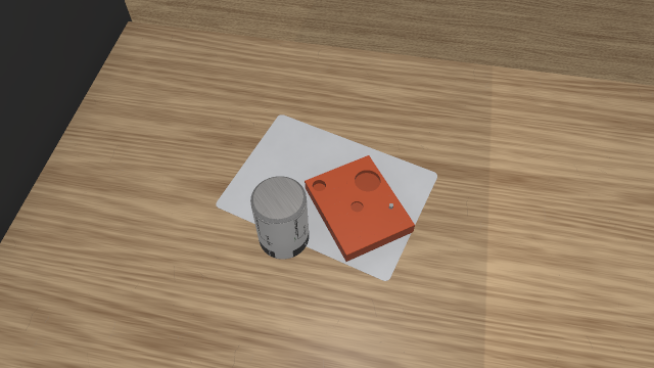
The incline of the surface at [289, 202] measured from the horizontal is 0 degrees.
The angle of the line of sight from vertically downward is 34 degrees.
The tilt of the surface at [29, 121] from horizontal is 90 degrees.
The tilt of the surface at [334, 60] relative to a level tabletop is 0 degrees.
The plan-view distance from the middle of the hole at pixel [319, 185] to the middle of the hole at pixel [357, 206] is 6.8 cm.
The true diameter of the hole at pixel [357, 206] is 1.9 cm.
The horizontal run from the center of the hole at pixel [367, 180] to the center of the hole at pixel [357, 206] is 5.0 cm.
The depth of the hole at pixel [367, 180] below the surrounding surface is 0.8 cm.
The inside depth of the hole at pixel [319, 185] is 1.0 cm.
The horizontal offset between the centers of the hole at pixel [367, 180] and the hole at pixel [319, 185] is 7.4 cm.
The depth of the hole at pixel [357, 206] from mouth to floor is 0.3 cm.
